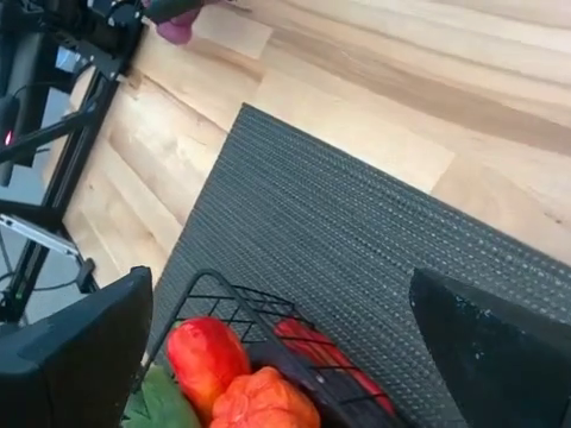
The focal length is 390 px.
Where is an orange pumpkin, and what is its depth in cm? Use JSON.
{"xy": [261, 402], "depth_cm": 26.2}
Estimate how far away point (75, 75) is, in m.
0.831
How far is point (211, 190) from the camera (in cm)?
49.8
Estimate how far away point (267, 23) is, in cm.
47.8
